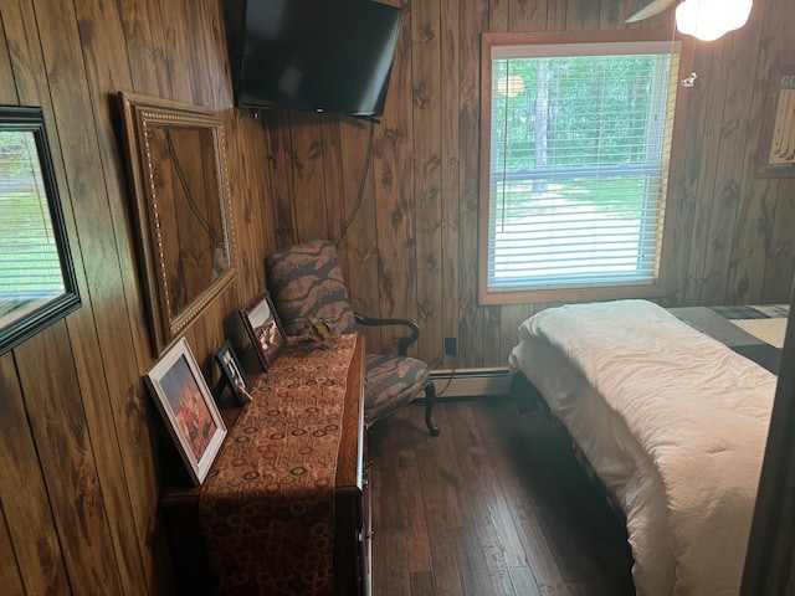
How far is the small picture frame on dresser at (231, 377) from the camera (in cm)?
177.4
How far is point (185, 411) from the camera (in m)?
1.392
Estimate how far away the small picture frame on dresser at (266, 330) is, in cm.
217.7
